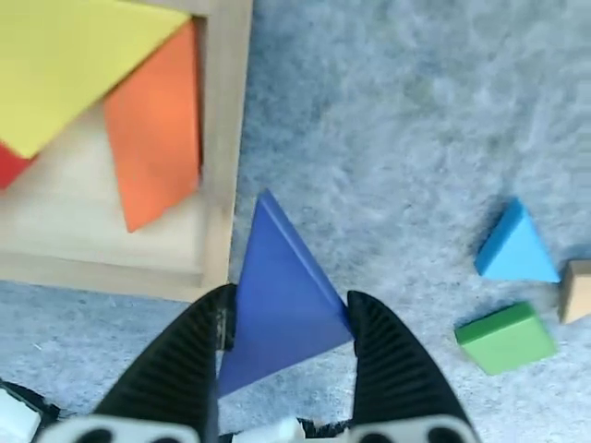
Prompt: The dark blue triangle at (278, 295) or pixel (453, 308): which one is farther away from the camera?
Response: pixel (453, 308)

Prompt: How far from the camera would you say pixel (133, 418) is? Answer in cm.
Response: Its depth is about 7.6 cm.

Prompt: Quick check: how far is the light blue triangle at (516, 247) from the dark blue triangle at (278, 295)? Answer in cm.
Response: That's roughly 8.9 cm.

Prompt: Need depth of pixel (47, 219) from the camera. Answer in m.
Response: I'd say 0.151 m.

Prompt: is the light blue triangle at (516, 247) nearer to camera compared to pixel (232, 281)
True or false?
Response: true

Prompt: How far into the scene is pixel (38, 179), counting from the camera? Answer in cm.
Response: It's 13.9 cm away.

